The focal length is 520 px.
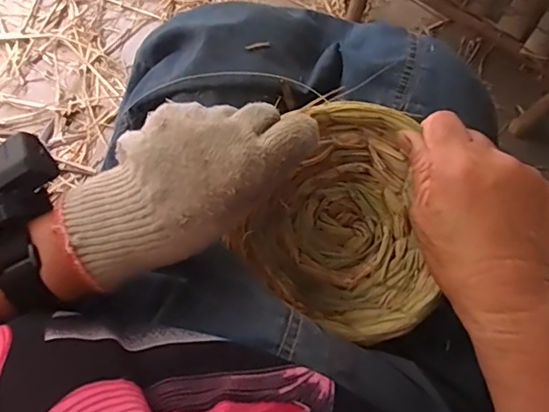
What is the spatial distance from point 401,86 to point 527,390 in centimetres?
21.5

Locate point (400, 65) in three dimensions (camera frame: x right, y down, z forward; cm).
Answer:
(9.8, -11.1, 39.7)

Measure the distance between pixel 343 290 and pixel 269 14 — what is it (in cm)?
24.5

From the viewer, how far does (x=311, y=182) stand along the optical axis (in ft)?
1.216

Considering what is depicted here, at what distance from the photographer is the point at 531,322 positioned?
0.923 feet

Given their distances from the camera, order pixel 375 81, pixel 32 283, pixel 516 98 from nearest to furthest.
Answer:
1. pixel 32 283
2. pixel 375 81
3. pixel 516 98

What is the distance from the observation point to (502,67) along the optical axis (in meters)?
0.911

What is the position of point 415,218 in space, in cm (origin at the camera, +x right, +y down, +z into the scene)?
(8.2, 0.5, 31.4)

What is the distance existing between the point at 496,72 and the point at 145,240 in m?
0.816

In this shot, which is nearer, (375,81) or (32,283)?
(32,283)

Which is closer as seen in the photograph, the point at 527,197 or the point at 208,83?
the point at 527,197

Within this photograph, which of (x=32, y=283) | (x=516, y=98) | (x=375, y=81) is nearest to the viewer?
(x=32, y=283)

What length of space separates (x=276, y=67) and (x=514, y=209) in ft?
0.745

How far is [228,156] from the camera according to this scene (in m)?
0.274

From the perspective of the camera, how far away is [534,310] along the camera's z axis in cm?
28.2

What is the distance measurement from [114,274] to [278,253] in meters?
0.126

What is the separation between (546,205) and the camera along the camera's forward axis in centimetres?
30.4

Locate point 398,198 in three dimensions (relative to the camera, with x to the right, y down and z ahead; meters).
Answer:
(0.082, -0.007, 0.353)

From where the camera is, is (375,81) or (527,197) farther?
(375,81)

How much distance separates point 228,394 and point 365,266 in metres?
0.134

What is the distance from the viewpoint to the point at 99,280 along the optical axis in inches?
11.41

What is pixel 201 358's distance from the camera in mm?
286

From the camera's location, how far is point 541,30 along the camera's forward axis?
730 mm
